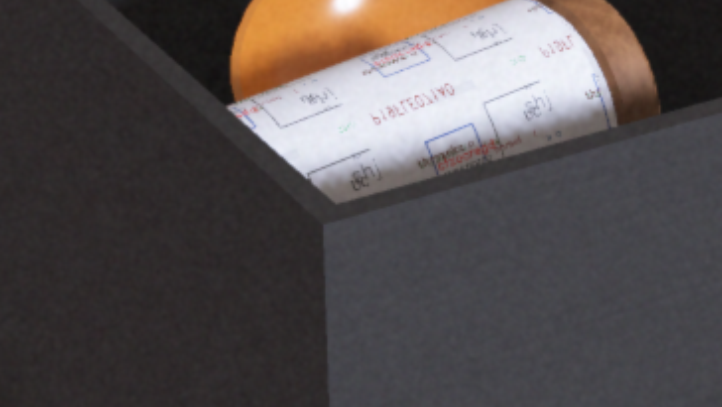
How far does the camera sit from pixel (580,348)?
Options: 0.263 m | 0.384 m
0.384 m
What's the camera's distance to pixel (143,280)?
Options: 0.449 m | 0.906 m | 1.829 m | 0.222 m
0.449 m
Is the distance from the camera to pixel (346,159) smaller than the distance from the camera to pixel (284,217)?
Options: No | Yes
No
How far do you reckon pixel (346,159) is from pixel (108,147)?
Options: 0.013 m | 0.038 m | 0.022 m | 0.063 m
0.063 m
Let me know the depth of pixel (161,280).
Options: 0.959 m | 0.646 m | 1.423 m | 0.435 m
0.435 m
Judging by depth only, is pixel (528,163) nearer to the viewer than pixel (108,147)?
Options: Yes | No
Yes
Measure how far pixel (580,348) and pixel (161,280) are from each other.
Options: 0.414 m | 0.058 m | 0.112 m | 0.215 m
0.112 m
